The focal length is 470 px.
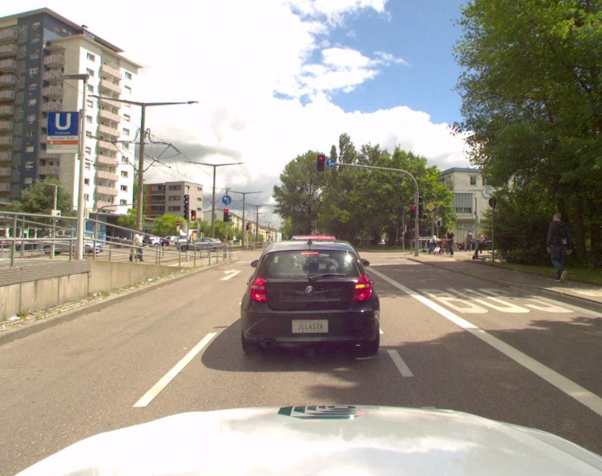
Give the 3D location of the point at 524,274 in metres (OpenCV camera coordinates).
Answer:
(7.21, 1.15, 15.09)

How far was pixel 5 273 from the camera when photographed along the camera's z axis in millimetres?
7570

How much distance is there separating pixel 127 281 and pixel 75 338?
5.93 meters

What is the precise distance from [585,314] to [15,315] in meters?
9.84

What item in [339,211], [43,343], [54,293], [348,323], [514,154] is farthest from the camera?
[339,211]

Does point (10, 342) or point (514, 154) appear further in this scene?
point (514, 154)

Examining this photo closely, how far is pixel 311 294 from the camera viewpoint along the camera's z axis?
17.6 ft

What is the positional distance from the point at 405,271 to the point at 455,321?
10.4 m

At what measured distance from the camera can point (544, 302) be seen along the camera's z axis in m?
9.92

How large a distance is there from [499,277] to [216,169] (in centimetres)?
4284

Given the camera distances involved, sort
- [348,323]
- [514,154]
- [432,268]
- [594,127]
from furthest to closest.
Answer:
[432,268] → [594,127] → [514,154] → [348,323]

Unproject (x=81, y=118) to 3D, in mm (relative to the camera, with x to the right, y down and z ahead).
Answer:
(-4718, -2549, 10252)

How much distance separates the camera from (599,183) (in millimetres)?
15762

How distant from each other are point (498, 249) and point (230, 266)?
12.9 m

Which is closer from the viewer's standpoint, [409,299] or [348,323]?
[348,323]

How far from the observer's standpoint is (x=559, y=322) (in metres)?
7.68

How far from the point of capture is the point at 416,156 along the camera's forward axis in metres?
61.2

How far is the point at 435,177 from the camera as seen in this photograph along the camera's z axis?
58006 millimetres

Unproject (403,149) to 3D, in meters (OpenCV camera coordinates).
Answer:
(13.17, -11.12, 59.46)

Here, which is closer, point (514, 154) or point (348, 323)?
point (348, 323)

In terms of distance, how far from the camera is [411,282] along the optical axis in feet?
47.0

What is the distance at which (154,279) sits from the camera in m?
14.3

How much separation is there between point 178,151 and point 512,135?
73.7ft
